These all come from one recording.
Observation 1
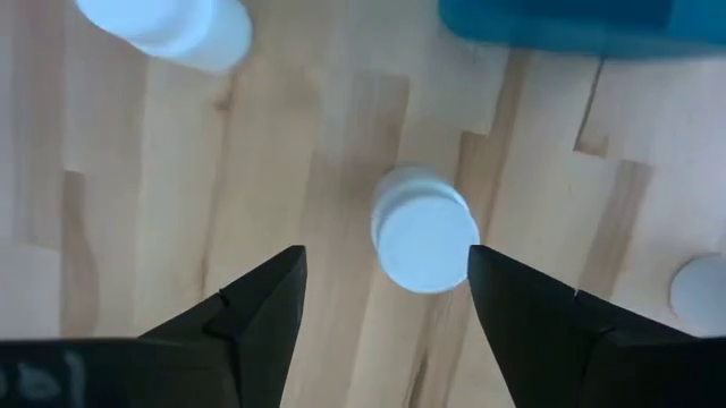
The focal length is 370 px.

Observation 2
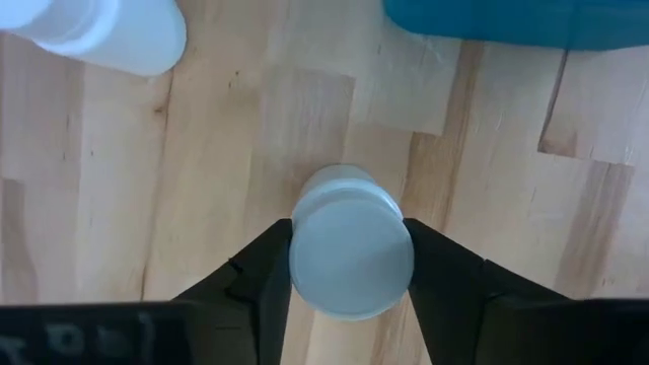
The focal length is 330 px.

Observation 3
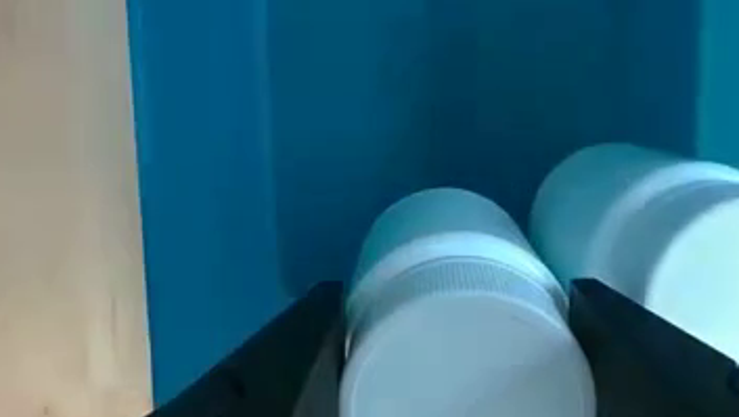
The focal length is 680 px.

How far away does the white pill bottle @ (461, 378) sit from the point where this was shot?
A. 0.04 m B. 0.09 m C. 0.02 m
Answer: B.
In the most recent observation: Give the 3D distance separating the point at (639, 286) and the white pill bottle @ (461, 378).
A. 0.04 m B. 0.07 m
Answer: A.
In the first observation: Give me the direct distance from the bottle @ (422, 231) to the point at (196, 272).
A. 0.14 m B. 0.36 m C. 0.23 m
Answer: A.
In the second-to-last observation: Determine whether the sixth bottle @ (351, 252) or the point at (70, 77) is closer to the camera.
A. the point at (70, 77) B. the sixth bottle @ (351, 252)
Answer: B.
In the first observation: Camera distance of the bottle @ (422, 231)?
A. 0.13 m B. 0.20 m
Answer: A.
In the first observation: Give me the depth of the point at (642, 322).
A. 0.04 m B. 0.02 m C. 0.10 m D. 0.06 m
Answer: D.
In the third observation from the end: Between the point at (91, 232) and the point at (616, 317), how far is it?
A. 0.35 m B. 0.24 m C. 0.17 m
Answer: B.
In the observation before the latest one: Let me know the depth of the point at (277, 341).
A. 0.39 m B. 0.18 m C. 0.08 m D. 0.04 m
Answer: C.
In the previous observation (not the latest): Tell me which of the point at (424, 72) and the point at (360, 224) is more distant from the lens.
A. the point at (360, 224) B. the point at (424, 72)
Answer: B.
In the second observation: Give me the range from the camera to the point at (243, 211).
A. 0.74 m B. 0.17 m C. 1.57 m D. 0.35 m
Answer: B.
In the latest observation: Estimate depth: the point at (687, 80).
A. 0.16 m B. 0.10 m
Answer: A.
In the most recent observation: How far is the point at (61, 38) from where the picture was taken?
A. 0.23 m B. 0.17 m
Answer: B.
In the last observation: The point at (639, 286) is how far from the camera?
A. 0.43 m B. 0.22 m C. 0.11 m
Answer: C.
